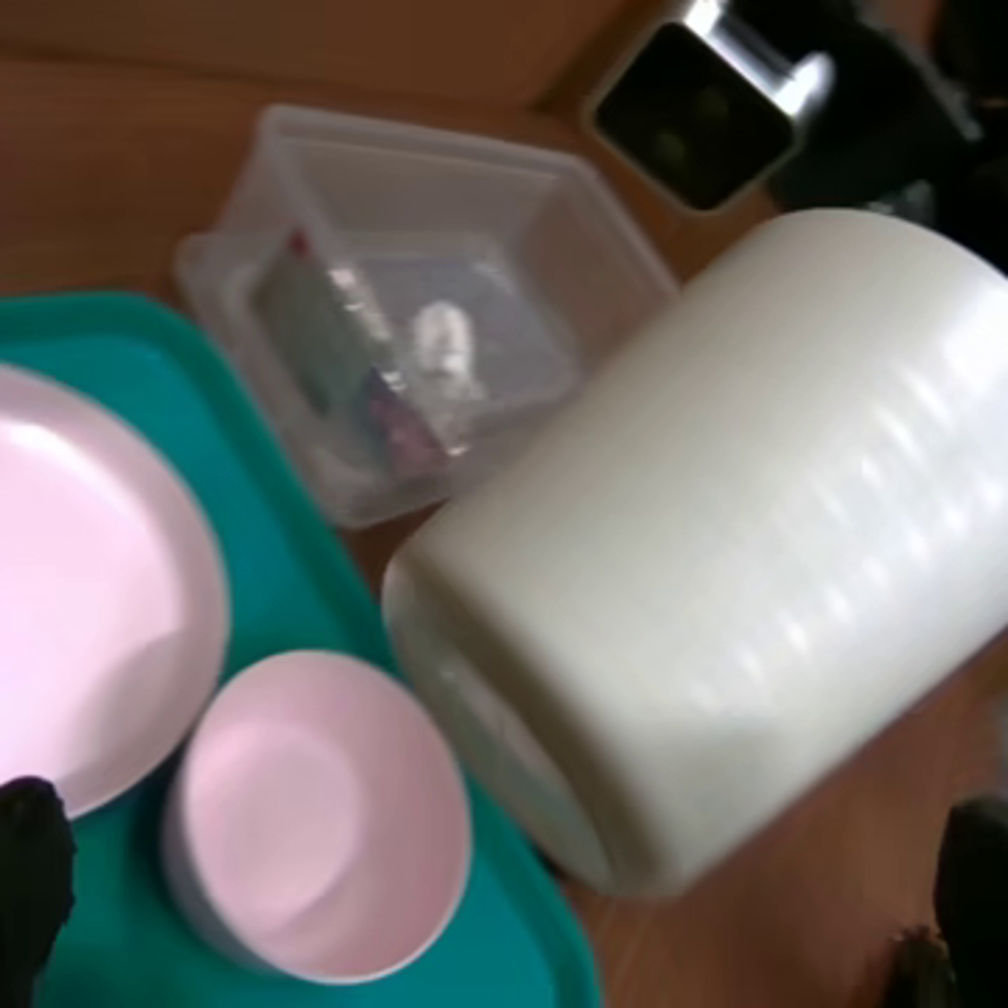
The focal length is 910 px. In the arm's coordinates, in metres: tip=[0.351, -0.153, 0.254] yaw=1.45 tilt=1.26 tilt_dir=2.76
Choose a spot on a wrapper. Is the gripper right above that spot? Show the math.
Wrapper: pixel (340, 348)
Spot straight below the gripper: below the image
Error right in the image ≈ 0.055 m
Error up in the image ≈ 0.308 m
Image right, in the arm's axes = (cos(yaw), sin(yaw)) = (cos(1.45), sin(1.45)) = (0.121, 0.993)
Image up, in the arm's axes = (-sin(yaw), cos(yaw)) = (-0.993, 0.121)
Move = error right × image right + error up × image up = 0.055 × (0.121, 0.993) + 0.308 × (-0.993, 0.121) = (-0.299, 0.092) m
Target = tip + move = (0.351, -0.153) + (-0.299, 0.092) = (0.052, -0.061) m
Length of the move = √((-0.299)² + 0.092²) = 0.313 m
Lined up (within 0.02 m)? 0.313 ≥ 0.02, so no
